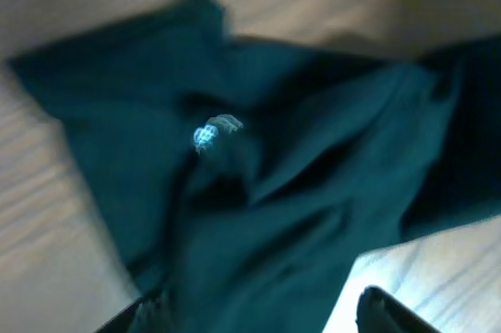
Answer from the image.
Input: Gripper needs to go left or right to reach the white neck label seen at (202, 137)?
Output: To grasp the white neck label seen at (202, 137), the jaws have to slide left.
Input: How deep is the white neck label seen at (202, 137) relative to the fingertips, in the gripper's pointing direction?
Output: The forward offset of the white neck label seen at (202, 137) from the gripper's fingertips along the gripper's axis is 16.8 centimetres.
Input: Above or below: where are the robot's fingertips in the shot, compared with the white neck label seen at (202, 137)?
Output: In the shot, the robot's fingertips are below the white neck label seen at (202, 137).
